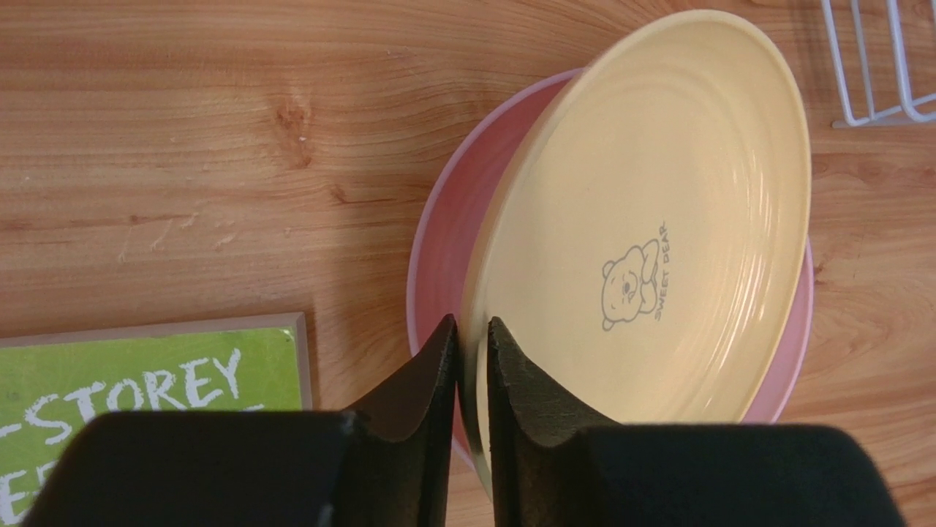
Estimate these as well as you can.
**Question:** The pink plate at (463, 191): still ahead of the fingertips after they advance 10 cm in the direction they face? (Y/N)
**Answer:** N.

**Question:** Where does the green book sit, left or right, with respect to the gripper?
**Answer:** left

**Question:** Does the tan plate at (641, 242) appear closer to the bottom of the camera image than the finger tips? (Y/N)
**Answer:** N.

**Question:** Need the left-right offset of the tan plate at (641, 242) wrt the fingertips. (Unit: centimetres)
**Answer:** 6.4 to the right

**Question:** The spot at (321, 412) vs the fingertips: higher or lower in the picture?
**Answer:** Lower.

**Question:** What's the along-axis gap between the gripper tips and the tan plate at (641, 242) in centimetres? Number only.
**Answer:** 4.3

